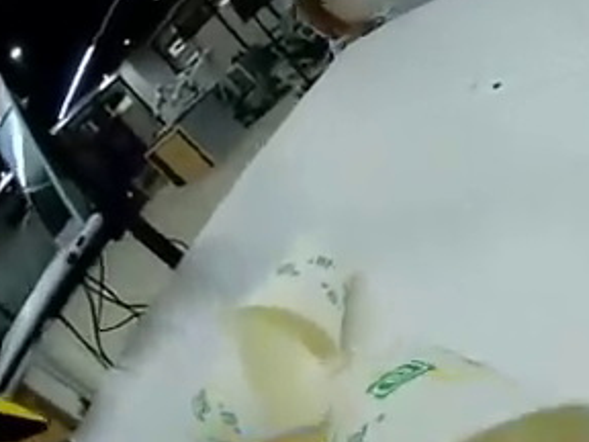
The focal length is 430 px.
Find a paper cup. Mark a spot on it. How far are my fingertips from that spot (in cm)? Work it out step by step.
Where the fingertips would meet: pixel (366, 410), depth ≈ 12.8 cm
Paper cup: pixel (285, 324), depth ≈ 24.9 cm
Ahead = object depth - fingertip depth = 24.9 - 12.8 = 12.1 cm
Right of the fingertips ≈ -3.8 cm
Down from the fingertips ≈ -0.2 cm
Distance = √(ahead² + right² + down²) = √(12.1² + (-3.8)² + (-0.2)²) = 12.7 cm
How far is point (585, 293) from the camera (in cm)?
19.5
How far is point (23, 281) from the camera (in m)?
4.73
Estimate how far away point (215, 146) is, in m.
4.67
